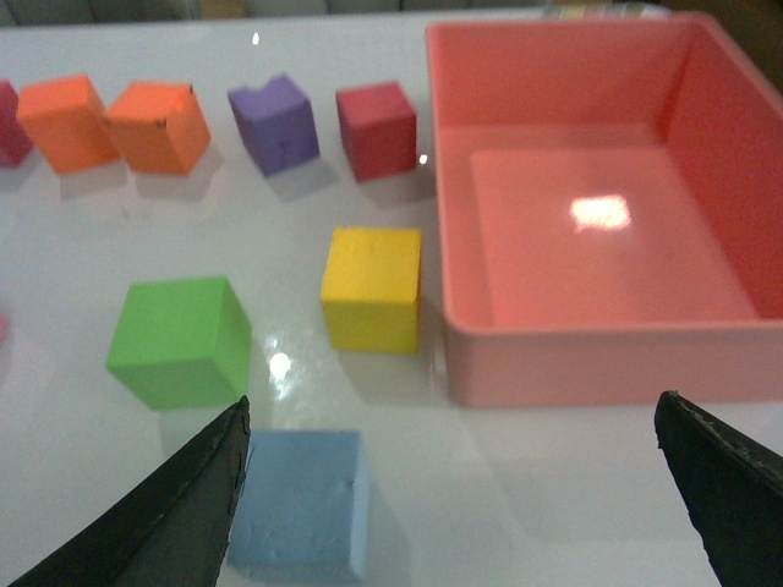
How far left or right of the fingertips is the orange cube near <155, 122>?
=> Left by 0.216 meters.
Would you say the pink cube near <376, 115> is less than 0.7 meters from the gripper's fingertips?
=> Yep.
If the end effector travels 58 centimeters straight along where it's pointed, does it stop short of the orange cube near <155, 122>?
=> Nope.
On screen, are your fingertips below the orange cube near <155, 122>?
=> Yep.
